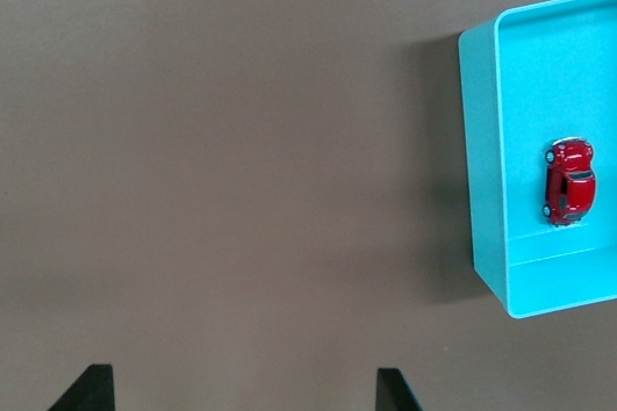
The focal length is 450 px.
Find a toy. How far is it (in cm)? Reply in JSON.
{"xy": [571, 178], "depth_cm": 52.2}
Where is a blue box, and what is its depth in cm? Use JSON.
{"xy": [555, 70], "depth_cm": 51.7}
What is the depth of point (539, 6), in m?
0.404
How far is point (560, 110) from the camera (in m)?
0.531
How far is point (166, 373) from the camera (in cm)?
61.1
